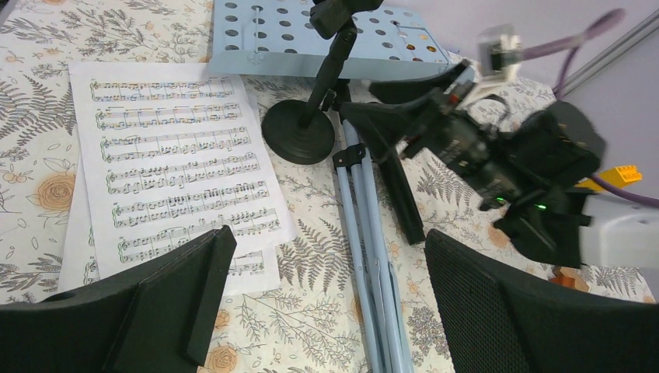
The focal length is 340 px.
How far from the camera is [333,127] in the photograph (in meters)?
0.536

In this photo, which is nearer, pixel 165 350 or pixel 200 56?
pixel 165 350

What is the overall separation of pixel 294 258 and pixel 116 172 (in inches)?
8.93

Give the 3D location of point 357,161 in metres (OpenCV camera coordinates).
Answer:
(0.037, -0.040, 0.462)

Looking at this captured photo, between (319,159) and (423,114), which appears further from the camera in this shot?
(319,159)

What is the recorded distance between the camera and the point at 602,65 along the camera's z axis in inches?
33.00

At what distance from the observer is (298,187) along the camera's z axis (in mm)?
460

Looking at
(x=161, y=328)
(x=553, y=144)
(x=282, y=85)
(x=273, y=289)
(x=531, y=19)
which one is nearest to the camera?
(x=161, y=328)

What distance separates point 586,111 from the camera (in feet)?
2.864

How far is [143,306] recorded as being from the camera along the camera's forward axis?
0.081 m

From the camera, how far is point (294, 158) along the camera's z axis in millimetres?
468

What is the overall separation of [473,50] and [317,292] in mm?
711

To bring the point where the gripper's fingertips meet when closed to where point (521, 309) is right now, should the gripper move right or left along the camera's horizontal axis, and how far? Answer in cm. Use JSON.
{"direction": "right", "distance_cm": 4.4}

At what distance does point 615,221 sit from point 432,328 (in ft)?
0.796

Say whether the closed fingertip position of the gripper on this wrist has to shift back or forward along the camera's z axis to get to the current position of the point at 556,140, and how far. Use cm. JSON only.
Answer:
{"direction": "forward", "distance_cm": 13.8}

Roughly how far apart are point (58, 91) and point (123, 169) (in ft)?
0.426

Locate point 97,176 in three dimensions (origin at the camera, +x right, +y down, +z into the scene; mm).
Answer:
(-259, -15, 367)

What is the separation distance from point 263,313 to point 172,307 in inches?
11.54

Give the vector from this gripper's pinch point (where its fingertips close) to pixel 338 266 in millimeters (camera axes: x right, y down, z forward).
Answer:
(12, 79, 278)

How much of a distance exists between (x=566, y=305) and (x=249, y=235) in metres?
0.369

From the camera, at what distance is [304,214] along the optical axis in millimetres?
444

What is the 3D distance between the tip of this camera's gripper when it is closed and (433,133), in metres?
0.233

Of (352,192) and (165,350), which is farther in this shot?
(352,192)

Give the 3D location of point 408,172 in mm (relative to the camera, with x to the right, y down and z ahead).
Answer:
(128, -30, 553)

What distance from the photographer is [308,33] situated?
550 millimetres

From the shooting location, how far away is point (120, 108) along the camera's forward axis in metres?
0.413

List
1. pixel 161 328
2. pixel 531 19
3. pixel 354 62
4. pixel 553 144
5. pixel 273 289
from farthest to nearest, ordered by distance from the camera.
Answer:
pixel 531 19 > pixel 354 62 > pixel 273 289 > pixel 553 144 > pixel 161 328
